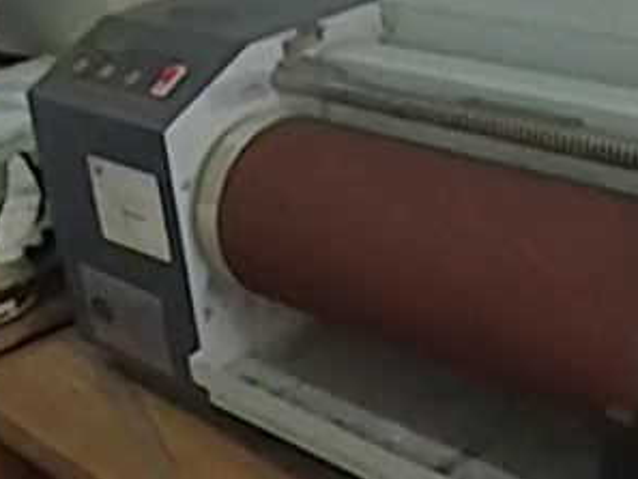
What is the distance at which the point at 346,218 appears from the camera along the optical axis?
115.7 centimetres

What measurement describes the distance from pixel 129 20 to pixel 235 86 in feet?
0.668

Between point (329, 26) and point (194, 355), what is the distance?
11.79 inches

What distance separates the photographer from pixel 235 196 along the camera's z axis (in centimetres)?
110.0

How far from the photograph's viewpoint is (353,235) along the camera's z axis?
1163 mm

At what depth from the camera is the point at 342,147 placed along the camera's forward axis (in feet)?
3.682

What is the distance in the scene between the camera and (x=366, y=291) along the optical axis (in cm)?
119.2

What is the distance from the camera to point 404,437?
1.016m

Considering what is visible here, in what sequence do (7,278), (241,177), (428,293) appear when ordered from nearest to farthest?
(241,177) < (428,293) < (7,278)

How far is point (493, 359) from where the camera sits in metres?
1.229

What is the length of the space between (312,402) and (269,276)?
12.5cm

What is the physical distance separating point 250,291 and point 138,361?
156 millimetres

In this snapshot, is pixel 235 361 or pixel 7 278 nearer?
pixel 235 361

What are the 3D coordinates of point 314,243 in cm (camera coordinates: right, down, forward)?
(-0.4, 0.4, 115.6)

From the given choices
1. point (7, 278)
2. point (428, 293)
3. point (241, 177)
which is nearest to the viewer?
point (241, 177)

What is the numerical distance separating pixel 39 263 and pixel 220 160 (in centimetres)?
36.2

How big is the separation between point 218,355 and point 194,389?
1.42 inches

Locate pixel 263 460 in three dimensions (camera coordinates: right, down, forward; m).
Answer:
(-0.046, 0.180, 1.102)

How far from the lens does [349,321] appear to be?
120.0 cm

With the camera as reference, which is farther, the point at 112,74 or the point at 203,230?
the point at 112,74

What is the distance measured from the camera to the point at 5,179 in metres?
1.415

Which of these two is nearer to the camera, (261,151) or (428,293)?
(261,151)

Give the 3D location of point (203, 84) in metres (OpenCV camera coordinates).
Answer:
(-0.093, -0.123, 1.097)
